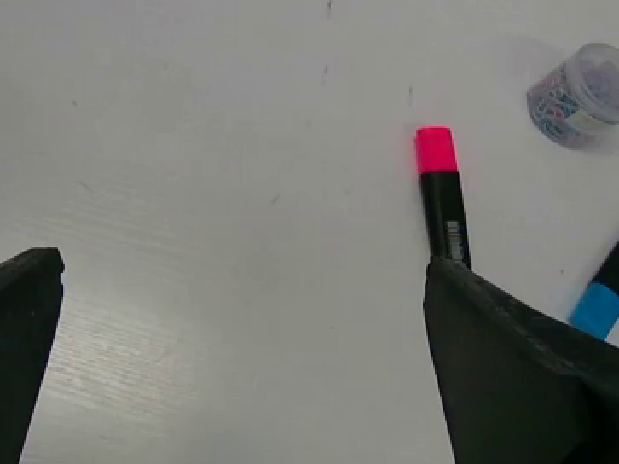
Prompt: Need depth of the spot at pixel (258,324) from the camera. Answer in mm. A rough figure will do.
Response: 402mm.

Prompt: Depth estimate for the spot at pixel (242,161), please. Answer in mm. A rough figure will do.
Response: 430mm.

Prompt: From the spot at pixel (174,53), how far is the spot at pixel (242,161)? Answer in mm. A rough figure will do.
Response: 88mm.

